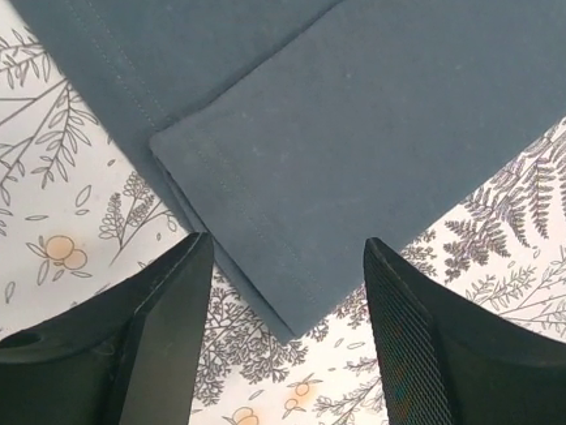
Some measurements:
the spot at pixel (408,194)-the spot at pixel (108,262) closer to camera: The spot at pixel (108,262)
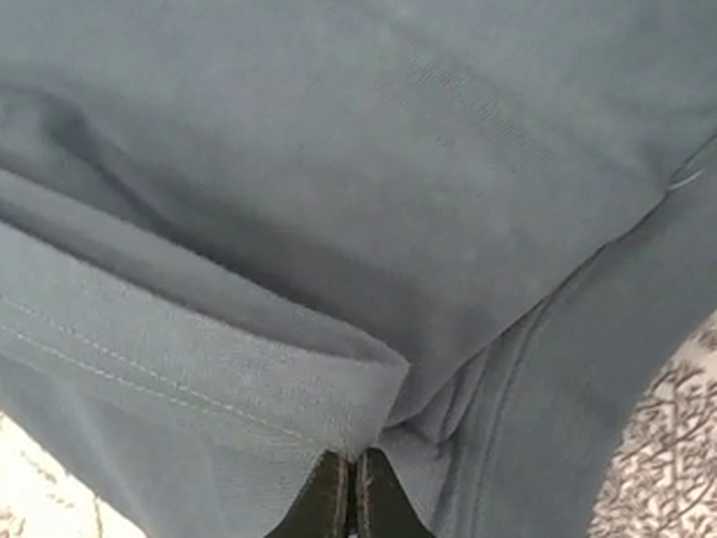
the spot at pixel (105,534)-the spot at pixel (397,444) closer to camera: The spot at pixel (397,444)
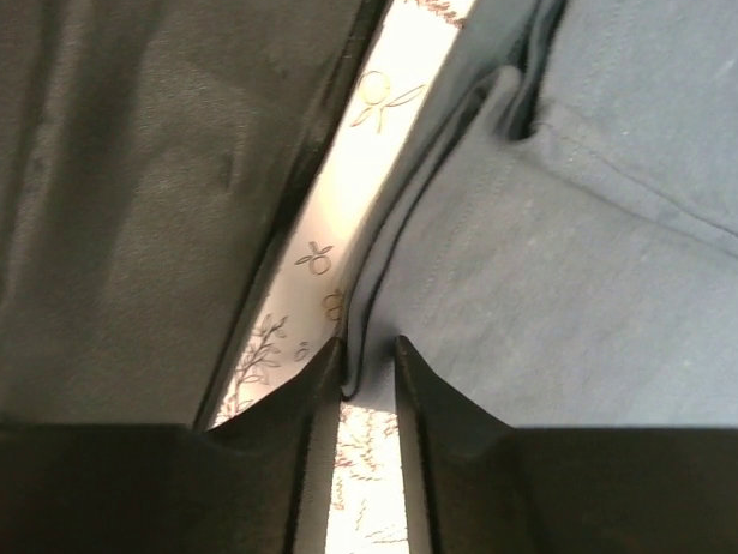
the spot at pixel (407,468)-the spot at pixel (388,98) closer to camera: The spot at pixel (407,468)
